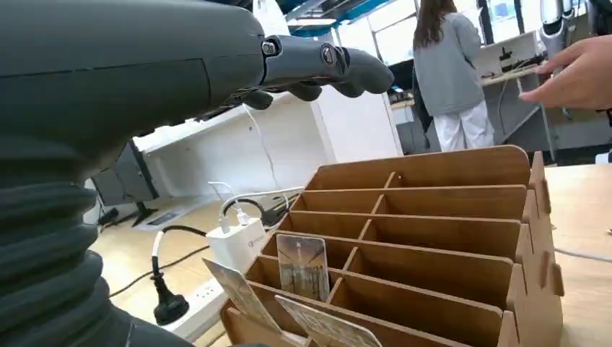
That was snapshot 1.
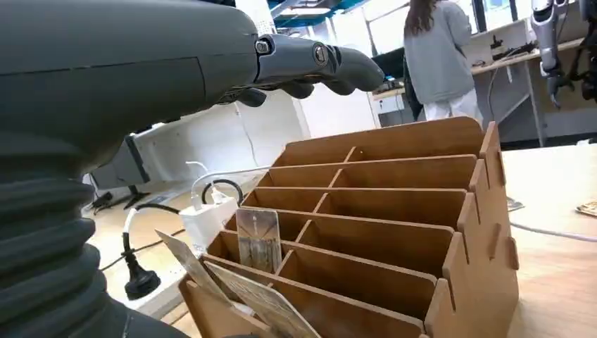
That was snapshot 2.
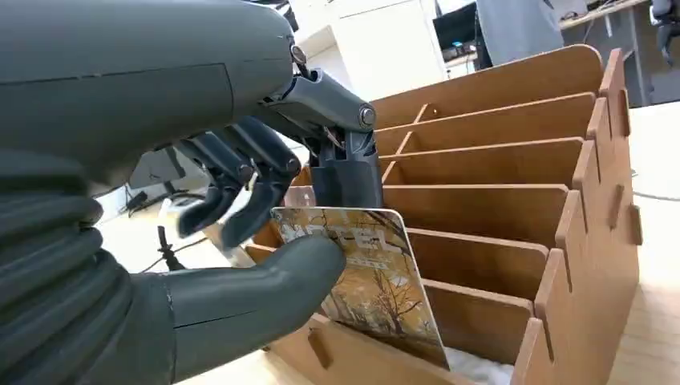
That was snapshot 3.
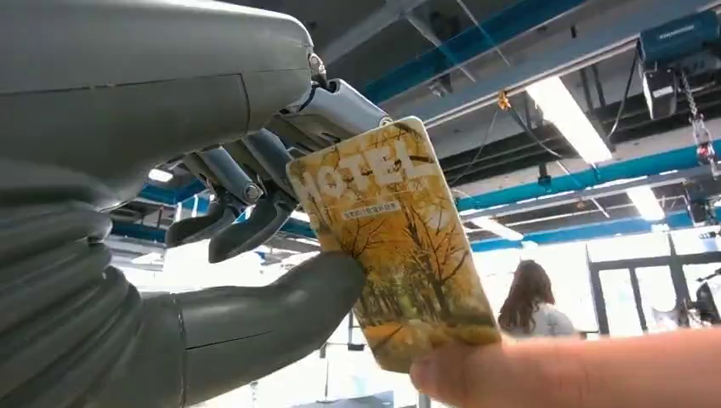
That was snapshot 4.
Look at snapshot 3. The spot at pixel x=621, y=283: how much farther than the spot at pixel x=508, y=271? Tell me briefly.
By about 3.8 cm.
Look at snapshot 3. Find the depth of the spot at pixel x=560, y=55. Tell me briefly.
Its depth is about 17.2 cm.
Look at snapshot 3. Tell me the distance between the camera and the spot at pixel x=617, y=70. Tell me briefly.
Close to 15.6 cm.
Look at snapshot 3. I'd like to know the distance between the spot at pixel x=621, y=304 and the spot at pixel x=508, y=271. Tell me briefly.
About 8.9 cm.
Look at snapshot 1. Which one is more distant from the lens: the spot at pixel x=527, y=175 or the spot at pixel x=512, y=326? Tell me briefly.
Probably the spot at pixel x=527, y=175.
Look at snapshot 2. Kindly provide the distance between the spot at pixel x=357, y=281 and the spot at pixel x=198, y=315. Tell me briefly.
I'd say 16.0 cm.
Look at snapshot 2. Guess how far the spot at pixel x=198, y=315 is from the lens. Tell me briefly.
Approximately 25.7 cm.
